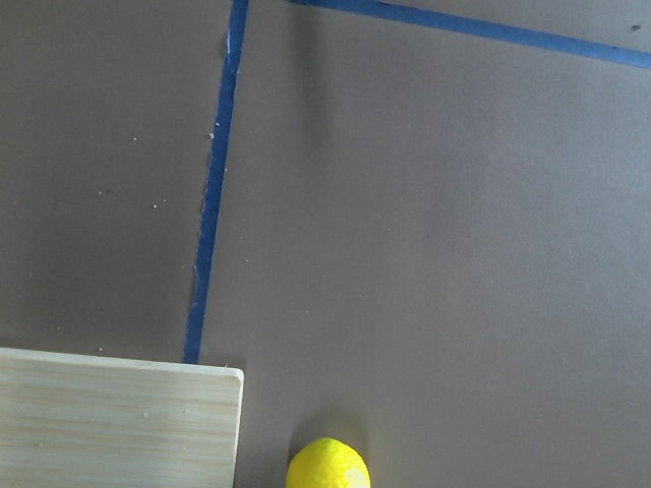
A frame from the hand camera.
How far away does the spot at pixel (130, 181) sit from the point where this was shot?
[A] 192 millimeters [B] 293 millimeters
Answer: B
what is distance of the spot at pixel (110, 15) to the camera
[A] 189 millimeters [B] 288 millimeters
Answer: B
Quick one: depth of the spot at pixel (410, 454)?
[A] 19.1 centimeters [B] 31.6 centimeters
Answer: B
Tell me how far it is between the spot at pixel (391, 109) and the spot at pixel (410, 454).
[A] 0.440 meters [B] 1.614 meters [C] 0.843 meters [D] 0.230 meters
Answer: D
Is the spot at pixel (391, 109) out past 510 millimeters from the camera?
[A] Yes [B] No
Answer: B
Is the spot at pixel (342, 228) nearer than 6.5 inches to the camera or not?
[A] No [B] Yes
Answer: A
